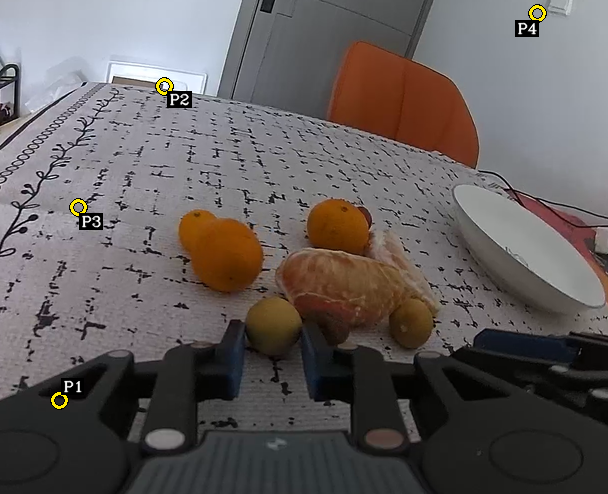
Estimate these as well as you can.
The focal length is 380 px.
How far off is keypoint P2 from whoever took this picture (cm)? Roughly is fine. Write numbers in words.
One hundred forty-nine centimetres
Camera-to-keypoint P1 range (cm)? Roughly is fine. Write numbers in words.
Six centimetres
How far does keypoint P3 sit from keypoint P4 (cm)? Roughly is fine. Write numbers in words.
One hundred forty-six centimetres
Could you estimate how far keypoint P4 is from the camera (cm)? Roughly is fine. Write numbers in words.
Ninety-three centimetres
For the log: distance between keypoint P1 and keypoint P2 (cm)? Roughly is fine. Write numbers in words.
One hundred seventy-one centimetres
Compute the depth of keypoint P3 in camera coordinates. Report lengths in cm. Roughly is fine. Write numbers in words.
Twenty centimetres
